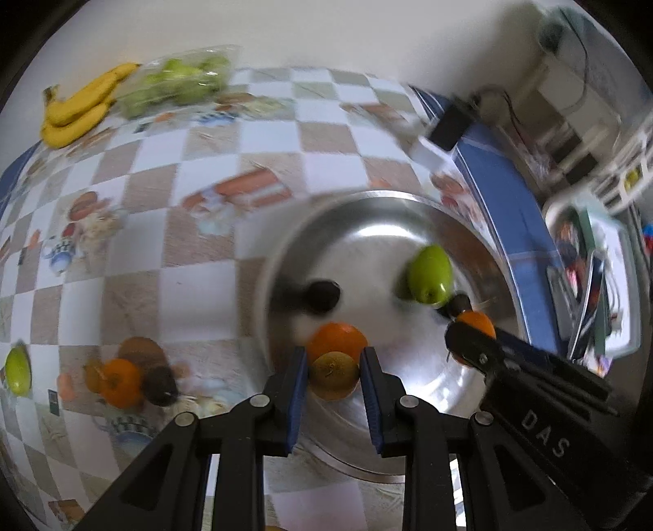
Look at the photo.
Between the point at (464, 120) and the point at (525, 163), the one more in the foreground is the point at (464, 120).
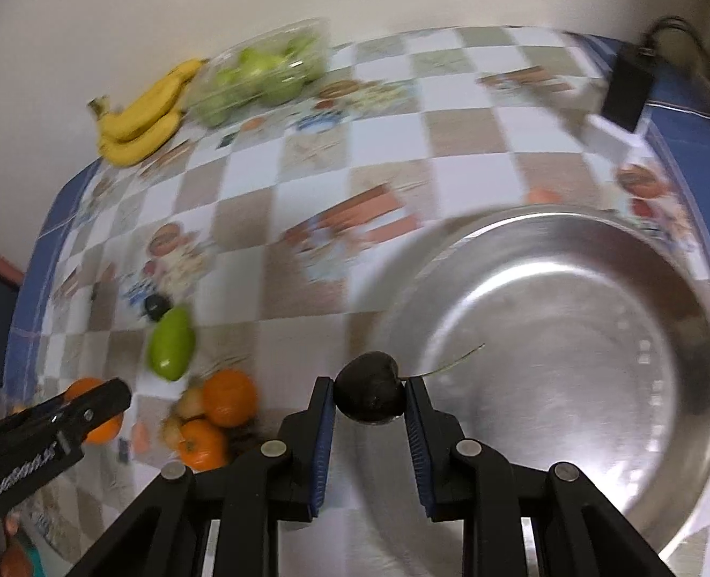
Between the point at (324, 430) and the point at (438, 371), the one more in the foreground is the point at (324, 430).
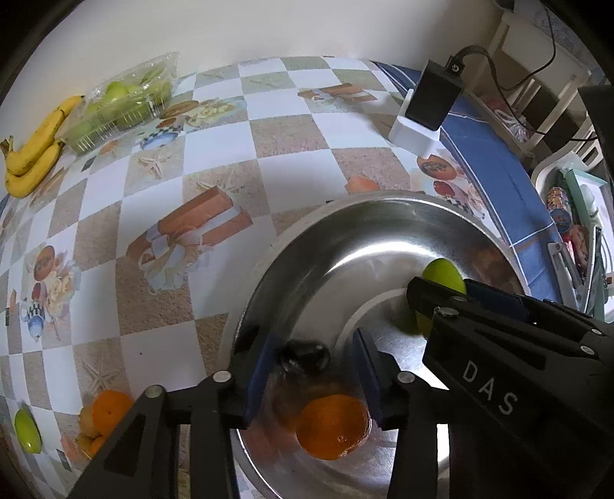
Between the point at (350, 299) and the point at (321, 190), the one more in the foreground is the point at (350, 299).
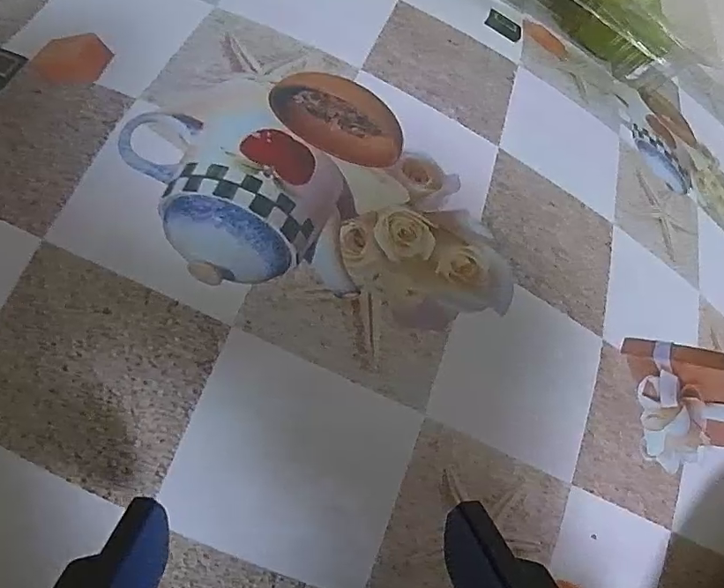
Between the point at (312, 85) and the point at (595, 122), the one more in the foreground is the point at (312, 85).
